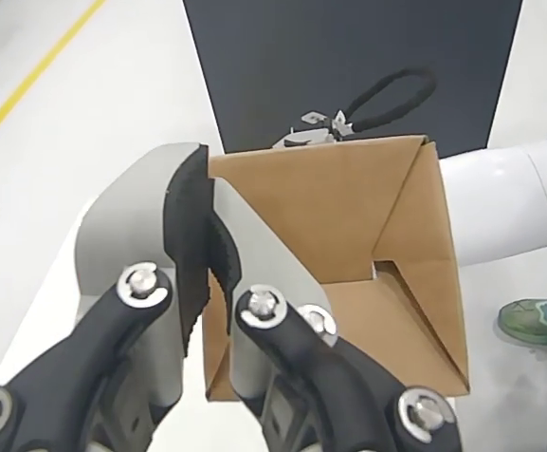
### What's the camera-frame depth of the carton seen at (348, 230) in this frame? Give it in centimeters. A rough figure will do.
Roughly 16 centimeters from the viewpoint.

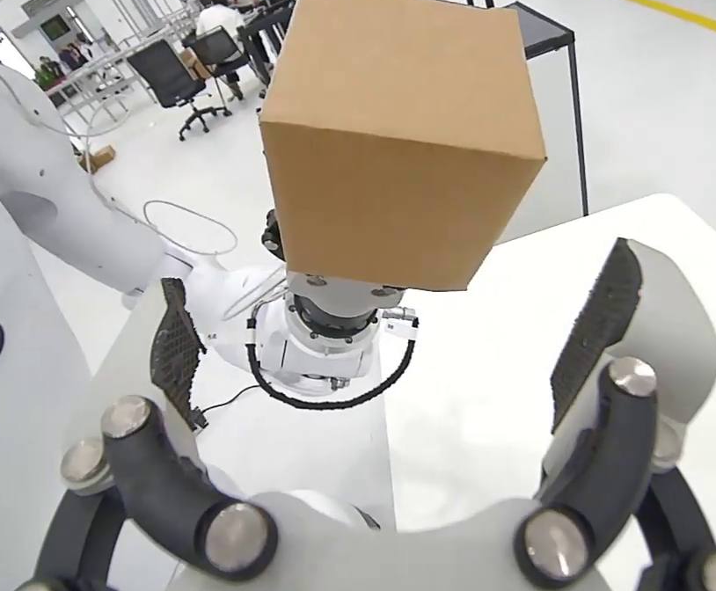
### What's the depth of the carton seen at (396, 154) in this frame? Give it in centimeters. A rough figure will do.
Roughly 12 centimeters from the viewpoint.

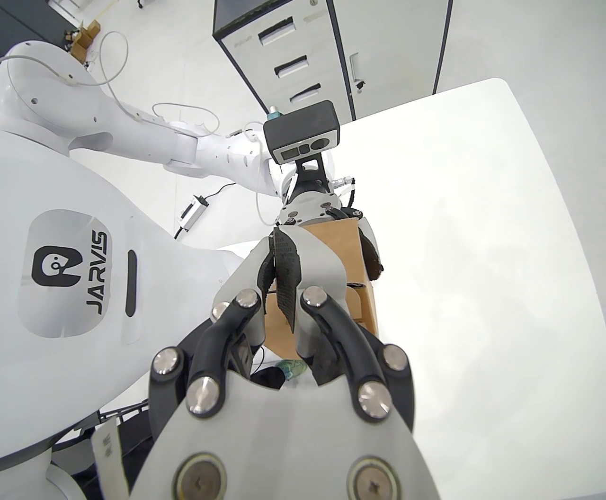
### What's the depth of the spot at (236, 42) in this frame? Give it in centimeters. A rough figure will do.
Roughly 72 centimeters from the viewpoint.

